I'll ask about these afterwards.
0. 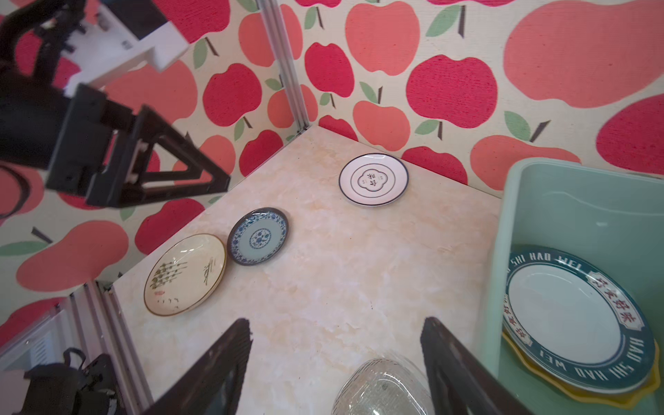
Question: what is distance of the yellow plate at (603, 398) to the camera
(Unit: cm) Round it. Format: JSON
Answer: {"result_cm": 29}

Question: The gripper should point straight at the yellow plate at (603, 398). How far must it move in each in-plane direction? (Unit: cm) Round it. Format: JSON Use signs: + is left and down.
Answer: {"left_cm": -34, "down_cm": 25}

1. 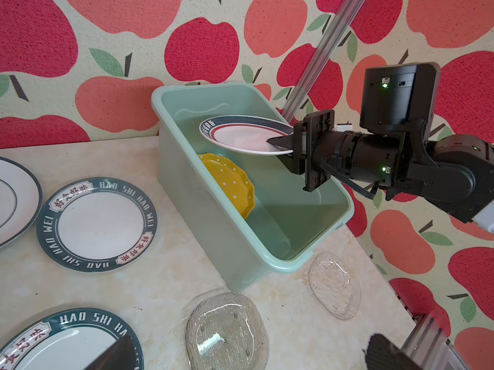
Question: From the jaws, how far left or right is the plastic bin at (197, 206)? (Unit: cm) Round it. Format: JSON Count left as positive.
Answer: {"left_cm": 10}

